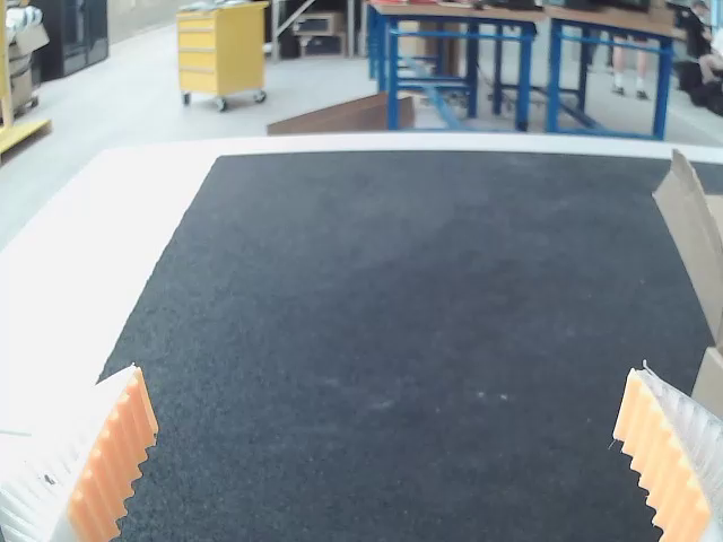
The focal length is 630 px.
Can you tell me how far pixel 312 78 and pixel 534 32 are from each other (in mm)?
3526

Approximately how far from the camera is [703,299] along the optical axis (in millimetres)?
338

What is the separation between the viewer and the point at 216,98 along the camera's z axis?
4979 mm

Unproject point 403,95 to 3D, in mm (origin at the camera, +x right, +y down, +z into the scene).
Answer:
(88, -1161, 3730)

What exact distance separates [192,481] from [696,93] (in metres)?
7.298

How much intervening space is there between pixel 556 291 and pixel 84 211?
617mm

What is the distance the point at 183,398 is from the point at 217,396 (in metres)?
0.026

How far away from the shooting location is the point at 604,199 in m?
0.789

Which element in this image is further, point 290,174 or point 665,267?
point 290,174

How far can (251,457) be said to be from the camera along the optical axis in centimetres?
36.9

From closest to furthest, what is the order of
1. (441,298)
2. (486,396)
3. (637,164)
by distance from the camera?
(486,396) < (441,298) < (637,164)

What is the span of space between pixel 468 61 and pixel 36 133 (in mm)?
3827

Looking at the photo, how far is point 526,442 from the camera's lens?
0.387m

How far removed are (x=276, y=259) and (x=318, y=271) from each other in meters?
0.051

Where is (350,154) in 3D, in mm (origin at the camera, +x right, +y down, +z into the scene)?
(-60, -197, 941)

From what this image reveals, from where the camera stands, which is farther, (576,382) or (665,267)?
(665,267)

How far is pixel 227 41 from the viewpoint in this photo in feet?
14.795

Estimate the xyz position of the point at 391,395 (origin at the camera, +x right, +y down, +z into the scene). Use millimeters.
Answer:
(1, 79, 430)

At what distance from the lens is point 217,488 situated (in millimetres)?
343

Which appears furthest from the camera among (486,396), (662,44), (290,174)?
(662,44)

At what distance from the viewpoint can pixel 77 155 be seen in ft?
12.835

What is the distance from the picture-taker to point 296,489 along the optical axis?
0.347 meters
